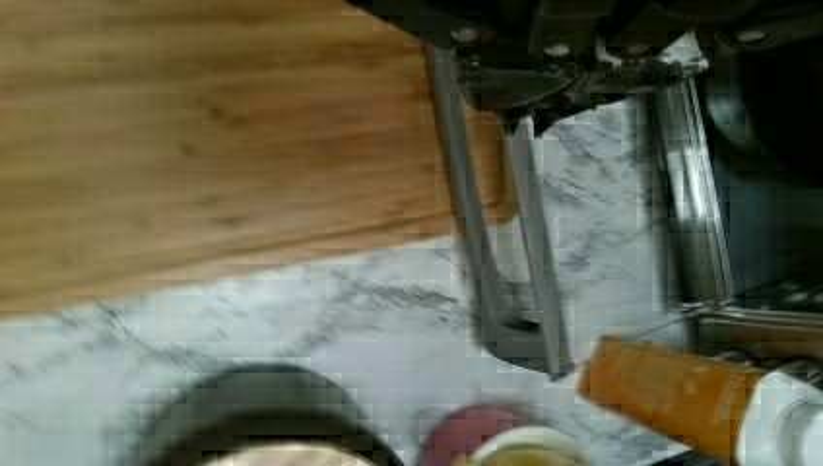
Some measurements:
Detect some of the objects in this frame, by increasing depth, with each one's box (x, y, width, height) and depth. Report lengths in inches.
1. dark gray bowl: [124, 365, 278, 101]; 12.0 in
2. orange bottle: [578, 338, 189, 124]; 14.5 in
3. wooden cutting board: [0, 0, 512, 316]; 14.9 in
4. red cup: [417, 404, 111, 62]; 16.5 in
5. black pan: [705, 37, 118, 149]; 16.7 in

